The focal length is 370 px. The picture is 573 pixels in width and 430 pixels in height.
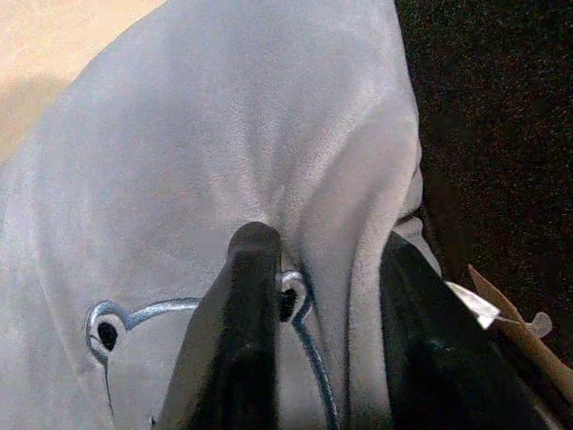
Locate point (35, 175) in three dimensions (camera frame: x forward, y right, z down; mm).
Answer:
(133, -91, -14)

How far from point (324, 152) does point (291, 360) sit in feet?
0.16

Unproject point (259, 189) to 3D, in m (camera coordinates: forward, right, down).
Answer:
(0.103, -0.008, -0.007)

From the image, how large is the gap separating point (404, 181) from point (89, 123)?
0.10 m

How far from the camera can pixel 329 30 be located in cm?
10.0

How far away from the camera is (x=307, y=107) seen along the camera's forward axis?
0.10 meters

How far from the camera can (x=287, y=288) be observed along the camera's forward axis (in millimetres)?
87

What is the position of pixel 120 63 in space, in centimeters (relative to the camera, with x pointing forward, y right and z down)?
(12.3, -5.6, -5.1)

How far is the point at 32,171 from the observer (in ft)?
0.45

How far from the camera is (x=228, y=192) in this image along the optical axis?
0.345 ft

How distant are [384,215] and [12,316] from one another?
0.439 feet

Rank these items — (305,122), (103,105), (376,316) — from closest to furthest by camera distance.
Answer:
(376,316)
(305,122)
(103,105)

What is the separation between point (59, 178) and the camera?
4.88 inches

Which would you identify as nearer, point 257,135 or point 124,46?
point 257,135

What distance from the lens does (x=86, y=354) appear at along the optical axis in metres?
0.11

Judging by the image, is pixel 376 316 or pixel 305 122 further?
pixel 305 122

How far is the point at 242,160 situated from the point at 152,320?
50 mm

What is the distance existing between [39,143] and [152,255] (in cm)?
7.4

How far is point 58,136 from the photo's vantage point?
0.427ft

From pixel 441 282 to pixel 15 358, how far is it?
0.14m

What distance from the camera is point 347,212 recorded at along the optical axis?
86mm

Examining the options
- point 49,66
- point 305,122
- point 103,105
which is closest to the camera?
point 305,122
